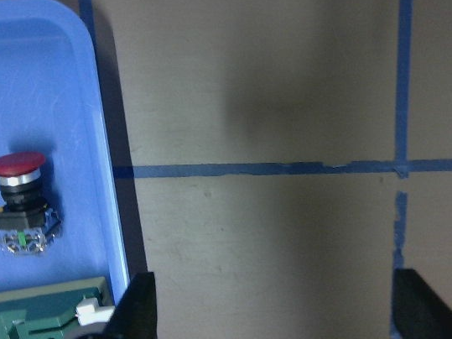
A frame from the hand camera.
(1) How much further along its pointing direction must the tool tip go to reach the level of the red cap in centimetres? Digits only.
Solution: 12.2
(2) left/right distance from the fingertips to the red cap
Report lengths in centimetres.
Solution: left by 17.7
